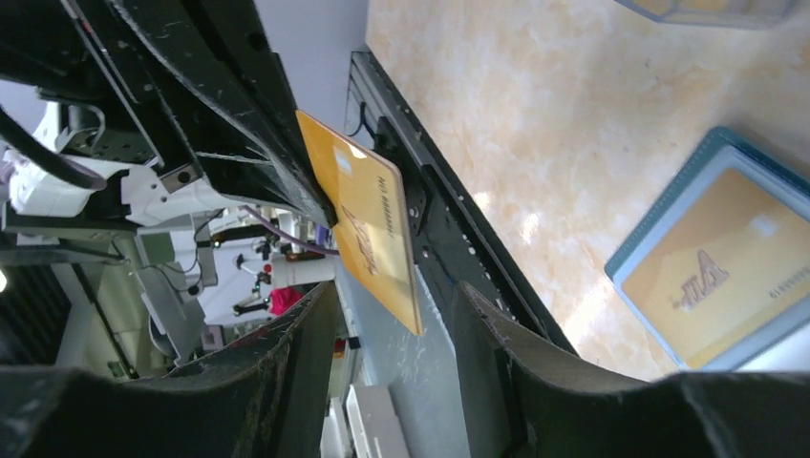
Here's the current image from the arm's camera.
I need to know whether the orange-yellow credit card at pixel (358, 176) is less than 2 cm from the hand's fingertips. True or false? -> false
